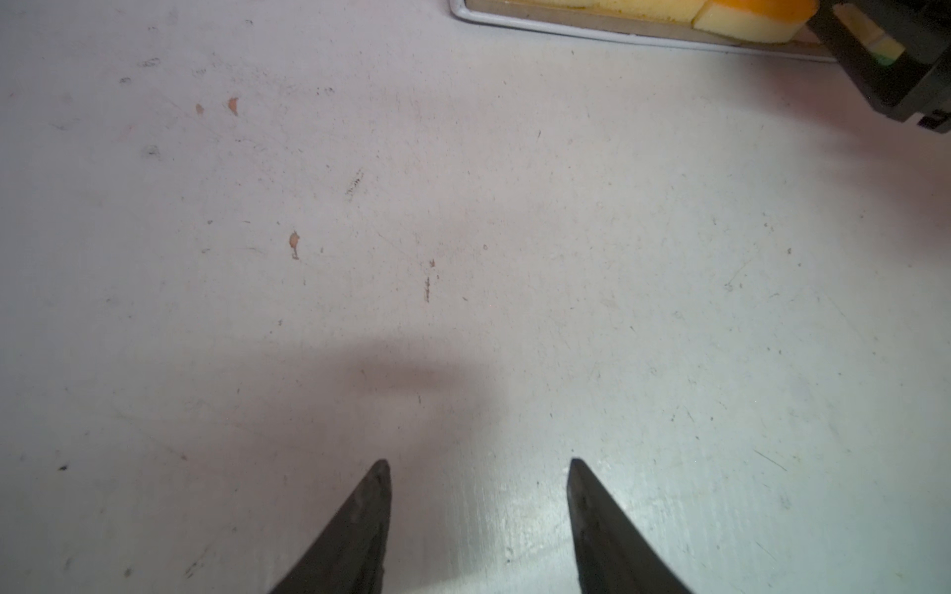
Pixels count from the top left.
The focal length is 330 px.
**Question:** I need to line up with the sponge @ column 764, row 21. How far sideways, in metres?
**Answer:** right 0.181

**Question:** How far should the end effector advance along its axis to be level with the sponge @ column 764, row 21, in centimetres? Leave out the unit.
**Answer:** 19.1

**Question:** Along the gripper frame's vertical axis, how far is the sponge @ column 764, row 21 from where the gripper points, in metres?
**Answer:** up 0.136

